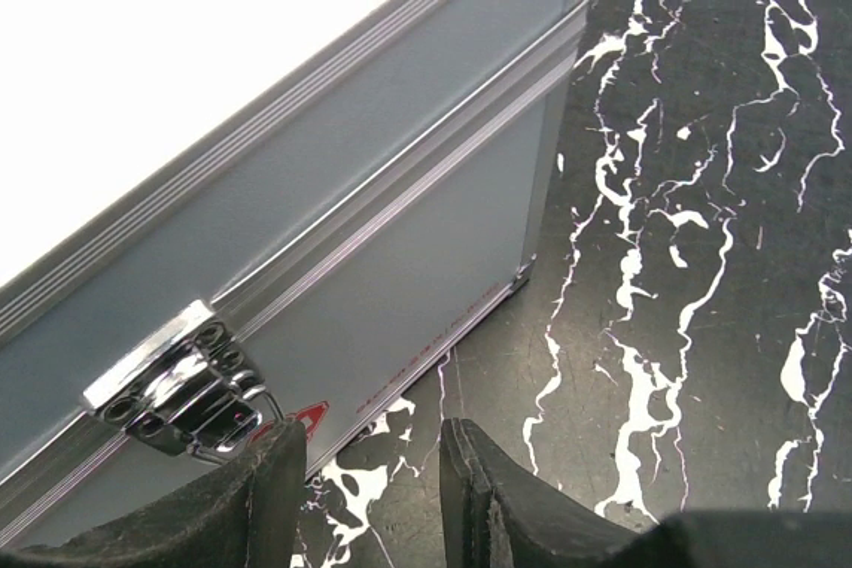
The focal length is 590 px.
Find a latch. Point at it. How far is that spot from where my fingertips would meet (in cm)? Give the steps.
Where the fingertips would meet: at (371, 429), depth ~ 14.9 cm
Latch: at (185, 394), depth ~ 11.5 cm
Forward = object depth - fingertip depth = 11.5 - 14.9 = -3.4 cm
Right of the fingertips ~ -3.5 cm
Down from the fingertips ~ -1.1 cm
Distance = sqrt(forward**2 + right**2 + down**2) = sqrt((-3.4)**2 + (-3.5)**2 + (-1.1)**2) = 5.0 cm
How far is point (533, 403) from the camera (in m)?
0.23
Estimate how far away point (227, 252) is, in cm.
10.7
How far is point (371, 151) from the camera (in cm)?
12.0
